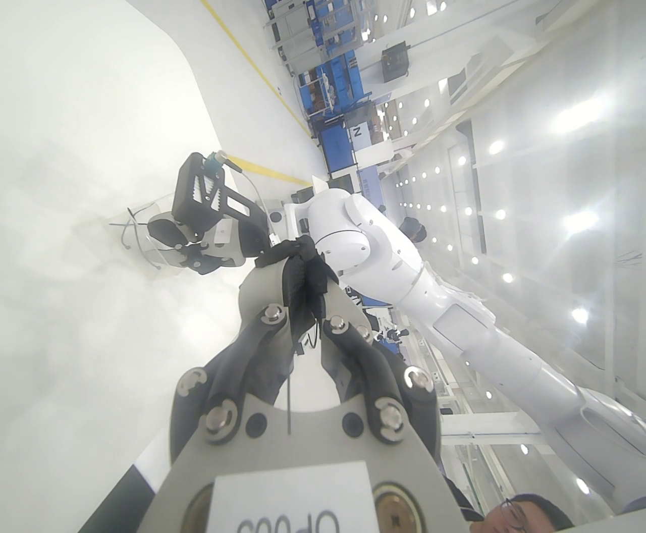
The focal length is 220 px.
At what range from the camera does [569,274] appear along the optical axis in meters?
3.57

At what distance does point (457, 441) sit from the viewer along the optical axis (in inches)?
159.92

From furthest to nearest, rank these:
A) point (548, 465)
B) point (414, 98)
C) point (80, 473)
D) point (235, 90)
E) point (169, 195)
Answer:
1. point (414, 98)
2. point (548, 465)
3. point (235, 90)
4. point (169, 195)
5. point (80, 473)

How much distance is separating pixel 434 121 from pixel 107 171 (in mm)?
6858

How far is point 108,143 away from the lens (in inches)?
11.45

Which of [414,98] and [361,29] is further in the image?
[414,98]

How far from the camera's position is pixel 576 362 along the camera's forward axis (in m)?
3.66

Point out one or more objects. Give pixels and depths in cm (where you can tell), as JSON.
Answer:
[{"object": "thin black zip tie", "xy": [289, 398]}, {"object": "block", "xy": [156, 259], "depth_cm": 32.1}]

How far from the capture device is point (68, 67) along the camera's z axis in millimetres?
264

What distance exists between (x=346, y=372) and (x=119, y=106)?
448 mm

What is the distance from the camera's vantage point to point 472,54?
4.18m

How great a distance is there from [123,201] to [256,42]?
406.8cm

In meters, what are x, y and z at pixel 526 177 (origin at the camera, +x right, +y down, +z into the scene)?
(3.729, -1.512, 3.901)

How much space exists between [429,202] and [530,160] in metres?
2.38

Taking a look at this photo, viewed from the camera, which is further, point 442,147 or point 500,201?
point 442,147

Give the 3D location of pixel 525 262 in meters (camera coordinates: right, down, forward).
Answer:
(3.967, -0.039, 4.160)

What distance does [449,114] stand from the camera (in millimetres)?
4802

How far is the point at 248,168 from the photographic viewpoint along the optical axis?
214.9 cm
